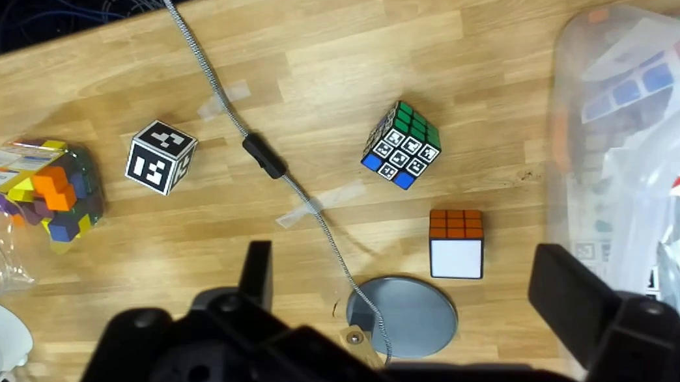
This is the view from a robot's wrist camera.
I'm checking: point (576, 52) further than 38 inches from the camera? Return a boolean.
False
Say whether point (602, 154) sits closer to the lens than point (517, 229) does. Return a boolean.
True
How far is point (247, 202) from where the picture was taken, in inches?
23.8 inches
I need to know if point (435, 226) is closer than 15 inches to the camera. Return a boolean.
False
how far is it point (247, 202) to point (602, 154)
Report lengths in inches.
15.7 inches
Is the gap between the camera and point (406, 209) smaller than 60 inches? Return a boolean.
True
